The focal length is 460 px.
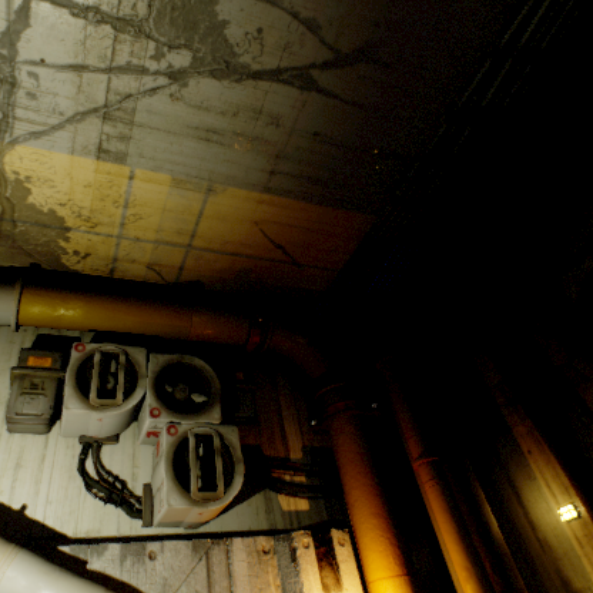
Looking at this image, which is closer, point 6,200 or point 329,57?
point 329,57

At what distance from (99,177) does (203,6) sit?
205 cm

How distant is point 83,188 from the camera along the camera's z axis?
4680 mm

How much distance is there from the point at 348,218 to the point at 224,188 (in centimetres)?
169

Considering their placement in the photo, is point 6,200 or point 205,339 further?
point 205,339

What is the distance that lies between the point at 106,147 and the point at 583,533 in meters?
6.26

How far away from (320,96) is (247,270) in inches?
101

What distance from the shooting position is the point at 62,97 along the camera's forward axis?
388cm

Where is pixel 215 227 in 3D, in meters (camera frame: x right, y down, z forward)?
(-1.02, -0.87, 5.52)

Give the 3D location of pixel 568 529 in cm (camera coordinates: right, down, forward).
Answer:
(278, 240, 539)

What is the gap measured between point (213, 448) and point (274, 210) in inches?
110

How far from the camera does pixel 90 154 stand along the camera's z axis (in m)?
4.39

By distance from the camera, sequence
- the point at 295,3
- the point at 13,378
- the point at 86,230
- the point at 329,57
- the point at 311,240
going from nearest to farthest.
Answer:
the point at 295,3 → the point at 329,57 → the point at 13,378 → the point at 86,230 → the point at 311,240

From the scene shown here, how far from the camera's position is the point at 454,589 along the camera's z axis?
495 cm

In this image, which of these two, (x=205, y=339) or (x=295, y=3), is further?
(x=205, y=339)

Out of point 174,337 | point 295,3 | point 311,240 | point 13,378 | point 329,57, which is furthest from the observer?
point 311,240

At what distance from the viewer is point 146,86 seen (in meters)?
3.99

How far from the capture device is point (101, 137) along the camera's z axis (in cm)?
427

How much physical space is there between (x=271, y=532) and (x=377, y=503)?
116 cm

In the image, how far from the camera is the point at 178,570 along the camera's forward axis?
4206 millimetres

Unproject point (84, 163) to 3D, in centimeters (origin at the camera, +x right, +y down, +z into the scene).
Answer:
(-223, -141, 445)

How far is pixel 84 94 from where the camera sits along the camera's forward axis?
12.8 feet

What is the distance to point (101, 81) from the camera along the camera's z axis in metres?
3.86
